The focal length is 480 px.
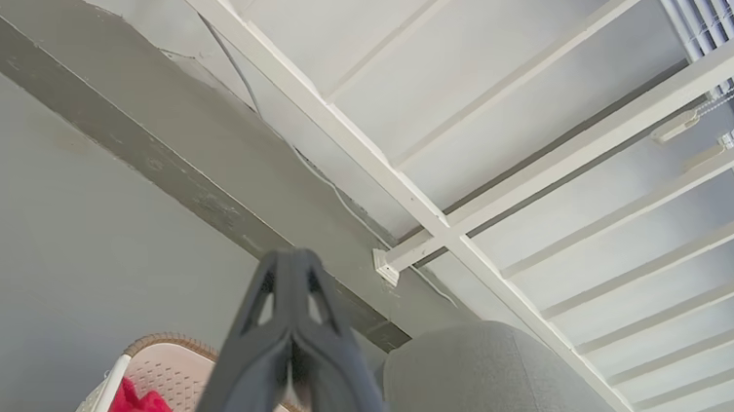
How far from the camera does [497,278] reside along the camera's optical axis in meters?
1.118

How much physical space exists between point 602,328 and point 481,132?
602 millimetres

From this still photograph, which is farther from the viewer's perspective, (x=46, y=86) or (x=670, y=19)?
(x=670, y=19)

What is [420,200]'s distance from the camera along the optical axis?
38.42 inches

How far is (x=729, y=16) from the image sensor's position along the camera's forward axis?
2.938ft

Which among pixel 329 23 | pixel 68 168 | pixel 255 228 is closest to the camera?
pixel 68 168

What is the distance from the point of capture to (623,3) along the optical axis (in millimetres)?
796

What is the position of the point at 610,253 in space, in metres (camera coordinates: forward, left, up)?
(1.180, -0.538, -0.110)

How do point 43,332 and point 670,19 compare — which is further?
point 670,19

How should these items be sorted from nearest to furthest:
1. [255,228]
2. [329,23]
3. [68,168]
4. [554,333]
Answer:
[68,168]
[255,228]
[329,23]
[554,333]

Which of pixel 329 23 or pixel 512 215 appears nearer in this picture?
pixel 329 23

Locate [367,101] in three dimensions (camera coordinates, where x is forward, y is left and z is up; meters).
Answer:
(1.106, 0.004, 0.233)

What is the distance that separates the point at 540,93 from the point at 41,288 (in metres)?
1.031

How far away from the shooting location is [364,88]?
1.086 metres

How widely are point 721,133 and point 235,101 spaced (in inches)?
37.68

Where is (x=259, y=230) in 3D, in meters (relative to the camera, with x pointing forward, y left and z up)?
(0.824, 0.188, -0.042)

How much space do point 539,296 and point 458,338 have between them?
56.6 centimetres

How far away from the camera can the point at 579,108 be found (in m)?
1.155

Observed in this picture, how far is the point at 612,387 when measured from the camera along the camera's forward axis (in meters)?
1.404

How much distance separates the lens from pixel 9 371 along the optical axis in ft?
1.358

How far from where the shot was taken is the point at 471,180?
1234 millimetres

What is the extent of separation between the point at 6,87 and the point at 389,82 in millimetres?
741

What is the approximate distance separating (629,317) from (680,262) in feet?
0.718
